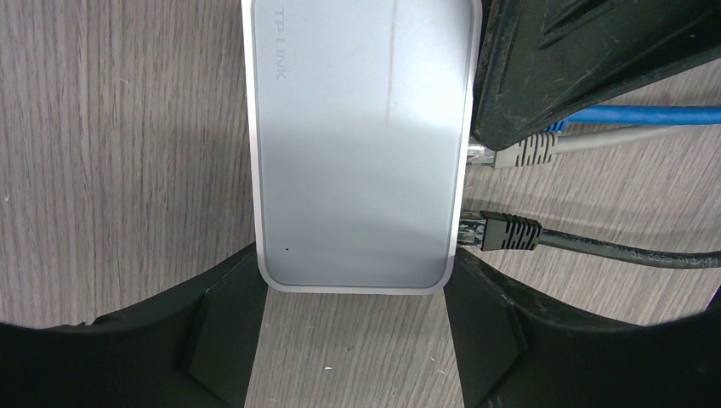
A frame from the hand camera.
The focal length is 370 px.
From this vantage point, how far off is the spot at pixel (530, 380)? 7.1 centimeters
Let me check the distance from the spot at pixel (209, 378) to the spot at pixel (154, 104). 9.6 centimeters
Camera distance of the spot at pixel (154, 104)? 13.1 centimeters
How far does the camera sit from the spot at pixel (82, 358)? 4.9 centimeters
